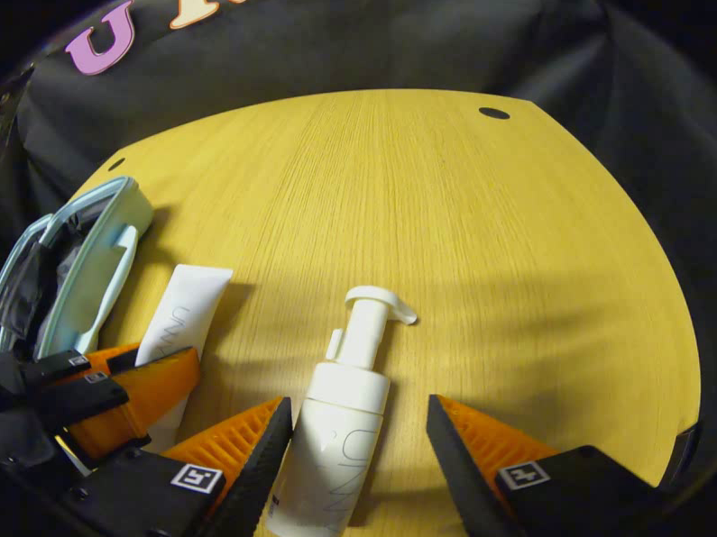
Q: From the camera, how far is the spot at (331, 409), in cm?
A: 12.7 cm.
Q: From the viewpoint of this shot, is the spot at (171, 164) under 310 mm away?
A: No.
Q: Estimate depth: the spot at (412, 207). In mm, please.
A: 259 mm.
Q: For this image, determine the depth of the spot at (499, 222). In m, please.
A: 0.238 m.
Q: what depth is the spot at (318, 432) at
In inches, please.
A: 4.7 in.
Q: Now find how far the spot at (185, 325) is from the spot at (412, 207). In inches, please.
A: 8.6 in.
